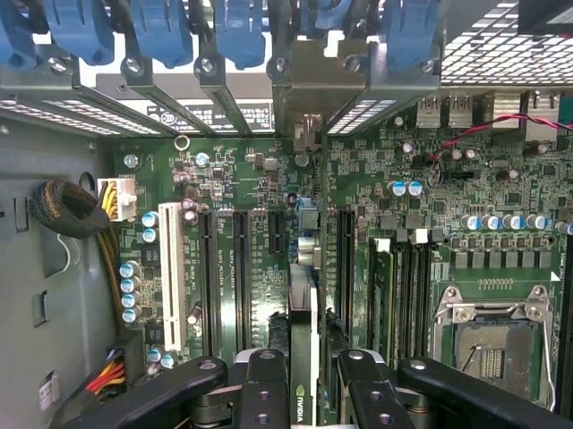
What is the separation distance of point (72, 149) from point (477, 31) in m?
0.182

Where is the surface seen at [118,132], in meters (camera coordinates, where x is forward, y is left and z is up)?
(0.184, 0.088, 0.045)

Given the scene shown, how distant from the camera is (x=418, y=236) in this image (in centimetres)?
19.6

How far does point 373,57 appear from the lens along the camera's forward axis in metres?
0.097

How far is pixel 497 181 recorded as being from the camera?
211mm

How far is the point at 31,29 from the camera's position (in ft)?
0.296

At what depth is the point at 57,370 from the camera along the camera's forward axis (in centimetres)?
16.5

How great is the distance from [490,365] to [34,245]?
261 mm

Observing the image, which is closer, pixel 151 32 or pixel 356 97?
pixel 151 32

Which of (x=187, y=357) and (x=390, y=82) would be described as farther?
(x=187, y=357)

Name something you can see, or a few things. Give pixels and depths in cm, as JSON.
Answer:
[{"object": "gpu", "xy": [302, 358], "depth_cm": 13.2}, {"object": "motherboard", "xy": [269, 179], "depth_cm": 20.8}]

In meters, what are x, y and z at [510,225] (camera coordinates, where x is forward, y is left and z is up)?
(0.210, -0.135, -0.004)

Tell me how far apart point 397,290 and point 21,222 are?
19.5cm

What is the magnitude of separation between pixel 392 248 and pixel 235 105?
0.412 ft

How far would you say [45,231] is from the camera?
0.157 metres

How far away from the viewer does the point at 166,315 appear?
0.668 ft

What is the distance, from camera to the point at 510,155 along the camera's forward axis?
0.687ft

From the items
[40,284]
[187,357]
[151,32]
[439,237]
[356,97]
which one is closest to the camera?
[151,32]
